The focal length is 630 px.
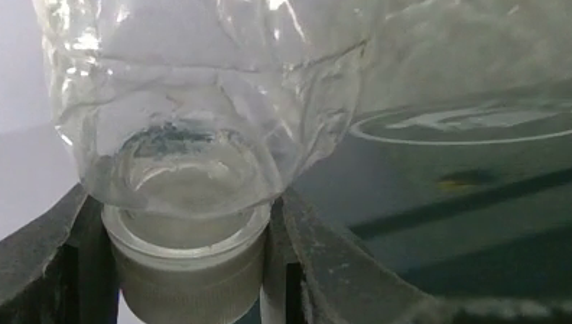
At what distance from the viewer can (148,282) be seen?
0.373 feet

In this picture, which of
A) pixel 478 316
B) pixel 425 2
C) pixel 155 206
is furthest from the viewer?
pixel 425 2

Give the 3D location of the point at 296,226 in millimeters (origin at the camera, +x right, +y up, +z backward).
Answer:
(1, -10, -104)

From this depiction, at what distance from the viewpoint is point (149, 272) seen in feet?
0.367

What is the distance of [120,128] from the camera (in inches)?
3.89

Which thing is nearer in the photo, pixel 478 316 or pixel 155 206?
pixel 478 316

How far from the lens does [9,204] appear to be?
2.821 feet

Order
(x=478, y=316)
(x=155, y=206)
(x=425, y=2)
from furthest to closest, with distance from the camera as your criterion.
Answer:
(x=425, y=2) → (x=155, y=206) → (x=478, y=316)

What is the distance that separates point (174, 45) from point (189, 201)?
2.7 centimetres

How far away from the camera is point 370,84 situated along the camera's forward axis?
856 millimetres

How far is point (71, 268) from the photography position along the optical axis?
0.089 metres

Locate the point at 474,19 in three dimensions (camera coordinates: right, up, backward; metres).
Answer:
(0.184, 0.141, -0.624)

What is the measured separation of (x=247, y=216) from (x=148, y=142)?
23 mm

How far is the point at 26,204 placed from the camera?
2.834ft

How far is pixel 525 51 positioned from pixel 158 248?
53.3 centimetres

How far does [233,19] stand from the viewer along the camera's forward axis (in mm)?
94

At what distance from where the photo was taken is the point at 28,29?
0.775 meters

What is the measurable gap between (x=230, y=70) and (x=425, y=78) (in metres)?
0.660

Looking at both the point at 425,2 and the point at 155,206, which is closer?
the point at 155,206

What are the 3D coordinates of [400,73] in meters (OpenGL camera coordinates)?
(0.139, 0.110, -0.776)

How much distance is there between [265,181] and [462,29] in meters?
0.584

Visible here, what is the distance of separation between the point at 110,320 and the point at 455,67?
60.3cm
